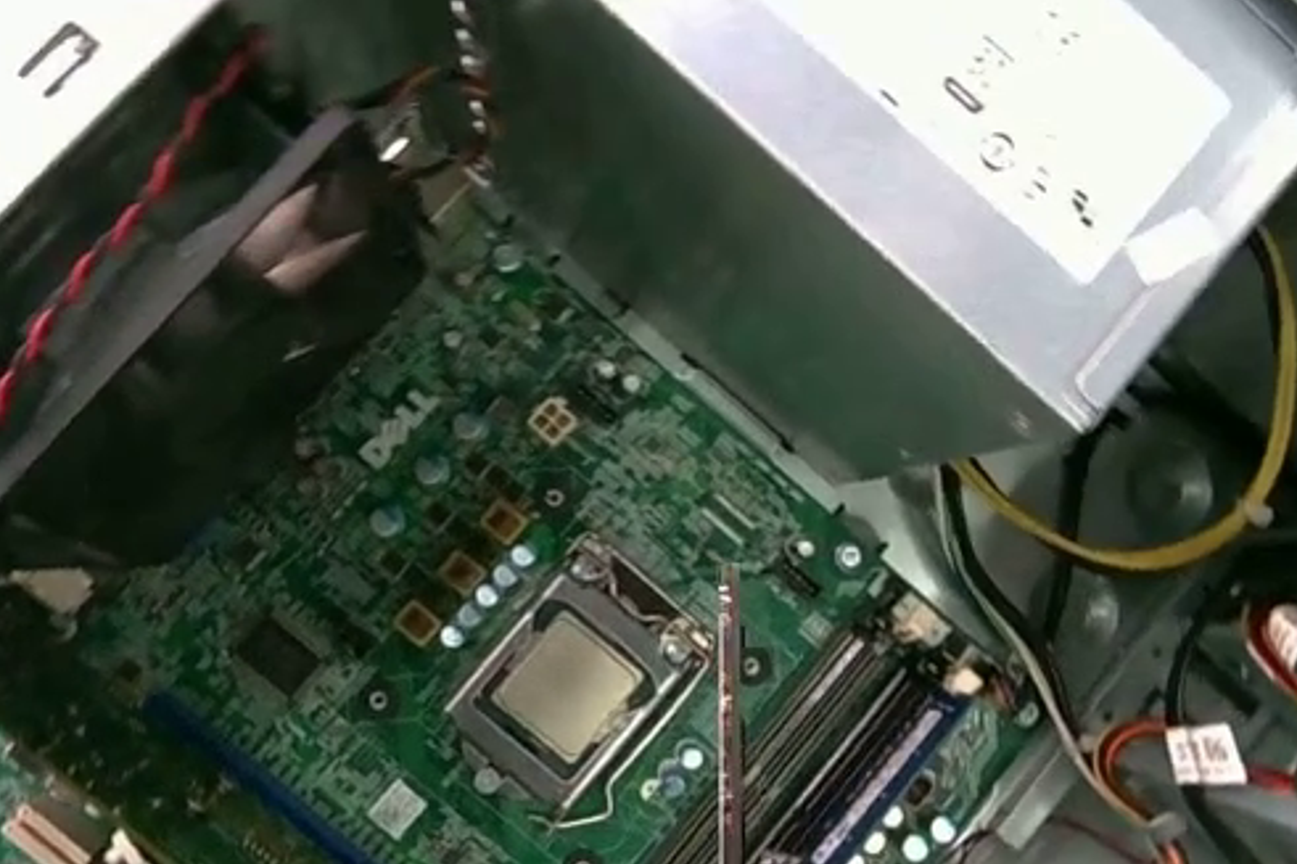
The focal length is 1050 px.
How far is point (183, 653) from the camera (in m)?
0.288
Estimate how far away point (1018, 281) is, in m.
0.170
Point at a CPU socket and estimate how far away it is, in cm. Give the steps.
Position in the image: (603, 659)
Endpoints: (506, 776), (658, 589)
Span in pixels = √((658 - 506)² + (776 - 589)²) = 241 px
Actual span ≈ 6.7 cm
Distance from the camera = focal length × actual span / span in pixels = 1050 × 6.7 / 241 = 29.2 cm
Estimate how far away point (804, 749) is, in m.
0.302
